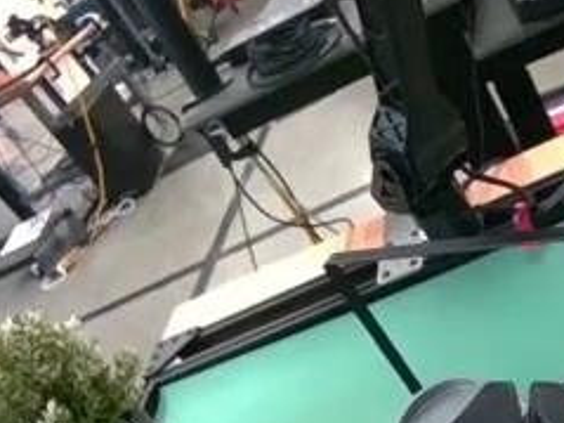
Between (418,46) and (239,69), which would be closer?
(418,46)

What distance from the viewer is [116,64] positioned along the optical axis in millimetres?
5104

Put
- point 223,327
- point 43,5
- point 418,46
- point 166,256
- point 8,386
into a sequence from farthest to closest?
1. point 43,5
2. point 166,256
3. point 223,327
4. point 418,46
5. point 8,386

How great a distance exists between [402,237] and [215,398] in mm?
248

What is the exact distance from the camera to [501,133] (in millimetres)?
1061

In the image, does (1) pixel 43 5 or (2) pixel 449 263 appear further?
(1) pixel 43 5

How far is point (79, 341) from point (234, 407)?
0.20m

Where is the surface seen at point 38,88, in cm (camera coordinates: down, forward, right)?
(-71.6, 507.3, -140.4)

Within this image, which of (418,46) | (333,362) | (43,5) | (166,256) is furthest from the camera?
(43,5)

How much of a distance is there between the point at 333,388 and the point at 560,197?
0.27m

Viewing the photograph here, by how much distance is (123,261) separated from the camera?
401.1 centimetres

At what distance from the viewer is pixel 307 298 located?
32.22 inches

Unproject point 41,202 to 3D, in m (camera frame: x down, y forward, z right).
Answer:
(-0.039, 4.978, -1.385)

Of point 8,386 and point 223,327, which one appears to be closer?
point 8,386

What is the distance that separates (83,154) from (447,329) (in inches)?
167.14

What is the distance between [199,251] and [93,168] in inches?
54.22

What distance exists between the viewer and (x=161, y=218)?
423.1 centimetres

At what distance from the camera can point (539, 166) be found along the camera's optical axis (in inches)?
30.34

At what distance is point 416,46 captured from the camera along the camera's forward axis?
1.938 ft

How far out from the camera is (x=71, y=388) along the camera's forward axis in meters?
0.57

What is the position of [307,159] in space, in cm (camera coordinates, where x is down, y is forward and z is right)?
(-22.5, 347.3, 12.7)

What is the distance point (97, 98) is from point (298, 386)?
168.30 inches

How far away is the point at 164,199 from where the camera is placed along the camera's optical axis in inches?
174.32
